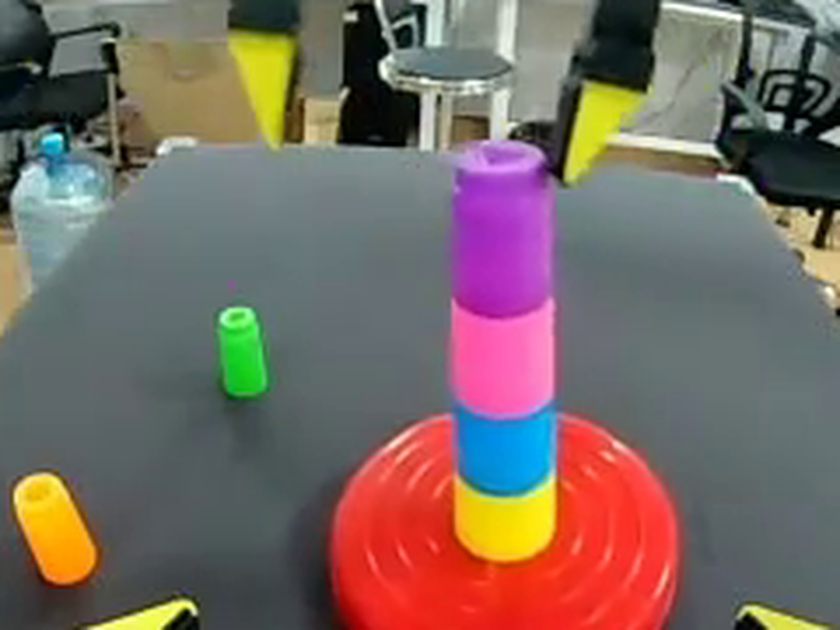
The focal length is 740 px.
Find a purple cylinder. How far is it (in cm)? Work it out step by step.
Position in the image: (498, 215)
Endpoints: (453, 229), (551, 229)
Span in the image = 551 - 453 = 98 px
True span ≈ 3.6 cm
Distance = focal length * true span / span in the image = 740 * 3.6 / 98 = 27.2 cm
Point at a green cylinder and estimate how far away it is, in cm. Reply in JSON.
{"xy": [243, 351], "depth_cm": 45.3}
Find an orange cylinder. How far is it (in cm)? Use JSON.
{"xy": [54, 530], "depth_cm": 31.2}
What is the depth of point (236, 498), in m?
0.402
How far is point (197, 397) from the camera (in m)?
0.472
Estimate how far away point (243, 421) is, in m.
0.456
